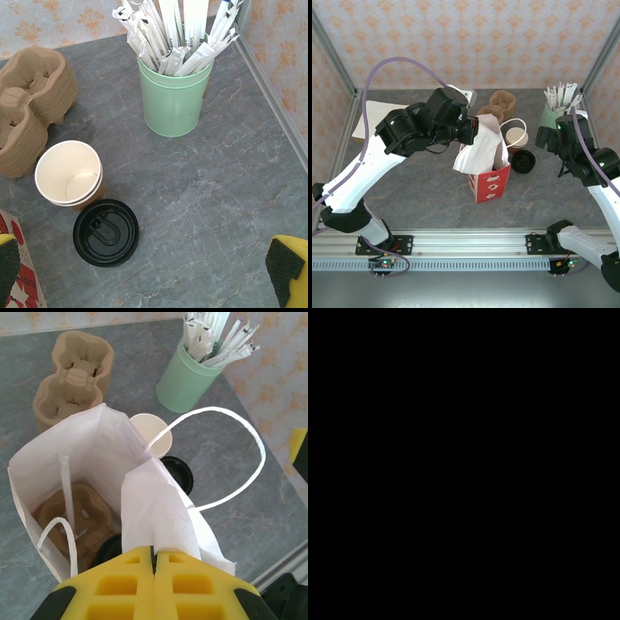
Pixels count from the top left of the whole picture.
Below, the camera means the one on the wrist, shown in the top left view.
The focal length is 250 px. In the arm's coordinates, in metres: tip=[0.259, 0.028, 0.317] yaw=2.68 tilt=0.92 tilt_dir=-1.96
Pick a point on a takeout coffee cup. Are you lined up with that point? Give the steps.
Takeout coffee cup: at (68, 176)
Going straight down, the gripper lands at: (160, 268)
Error right in the image ≈ -0.143 m
Error up in the image ≈ 0.134 m
Image right, in the arm's axes = (cos(yaw), sin(yaw)) = (cos(2.68), sin(2.68)) = (-0.895, 0.445)
Image up, in the arm's axes = (-sin(yaw), cos(yaw)) = (-0.445, -0.895)
Move = error right × image right + error up × image up = -0.143 × (-0.895, 0.445) + 0.134 × (-0.445, -0.895) = (0.068, -0.184) m
Goal = tip + move = (0.259, 0.028) + (0.068, -0.184) = (0.327, -0.156) m
Distance to move = √(0.068² + (-0.184)²) = 0.196 m
Lined up (within 0.02 m)? 0.196 ≥ 0.02, so no
